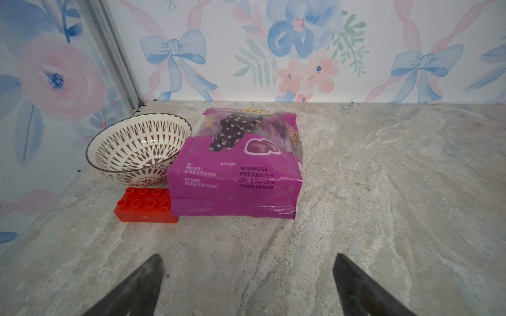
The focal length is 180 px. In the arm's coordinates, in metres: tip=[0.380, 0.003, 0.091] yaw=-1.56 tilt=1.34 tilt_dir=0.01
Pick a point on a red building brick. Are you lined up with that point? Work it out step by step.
Red building brick: pixel (145, 204)
Where the gripper would land if lowered straight down: (250, 304)
Offset right in the picture ≈ -0.114 m
Offset up in the picture ≈ 0.079 m
Picture right, in the arm's axes = (cos(yaw), sin(yaw)) = (cos(-1.56), sin(-1.56)) = (0.011, -1.000)
Picture up, in the arm's axes = (-sin(yaw), cos(yaw)) = (1.000, 0.011)
Move = offset right × picture right + offset up × picture up = -0.114 × (0.011, -1.000) + 0.079 × (1.000, 0.011) = (0.078, 0.115) m
Target = tip + move = (0.380, 0.003) + (0.078, 0.115) = (0.458, 0.118) m
Length of the move = √(0.078² + 0.115²) = 0.139 m
Lined up (within 0.02 m)? 0.139 ≥ 0.02, so no
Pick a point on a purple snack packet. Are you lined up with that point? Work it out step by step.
Purple snack packet: pixel (235, 169)
Where the gripper would land if lowered straight down: (250, 304)
Offset right in the picture ≈ -0.013 m
Offset up in the picture ≈ 0.083 m
Picture right, in the arm's axes = (cos(yaw), sin(yaw)) = (cos(-1.56), sin(-1.56)) = (0.011, -1.000)
Picture up, in the arm's axes = (-sin(yaw), cos(yaw)) = (1.000, 0.011)
Move = offset right × picture right + offset up × picture up = -0.013 × (0.011, -1.000) + 0.083 × (1.000, 0.011) = (0.083, 0.014) m
Target = tip + move = (0.380, 0.003) + (0.083, 0.014) = (0.463, 0.017) m
Length of the move = √(0.083² + 0.014²) = 0.084 m
Lined up (within 0.02 m)? 0.084 ≥ 0.02, so no
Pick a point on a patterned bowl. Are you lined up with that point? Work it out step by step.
Patterned bowl: pixel (137, 148)
Where the gripper would land if lowered straight down: (250, 304)
Offset right in the picture ≈ -0.158 m
Offset up in the picture ≈ 0.163 m
Picture right, in the arm's axes = (cos(yaw), sin(yaw)) = (cos(-1.56), sin(-1.56)) = (0.011, -1.000)
Picture up, in the arm's axes = (-sin(yaw), cos(yaw)) = (1.000, 0.011)
Move = offset right × picture right + offset up × picture up = -0.158 × (0.011, -1.000) + 0.163 × (1.000, 0.011) = (0.161, 0.160) m
Target = tip + move = (0.380, 0.003) + (0.161, 0.160) = (0.541, 0.163) m
Length of the move = √(0.161² + 0.160²) = 0.227 m
Lined up (within 0.02 m)? 0.227 ≥ 0.02, so no
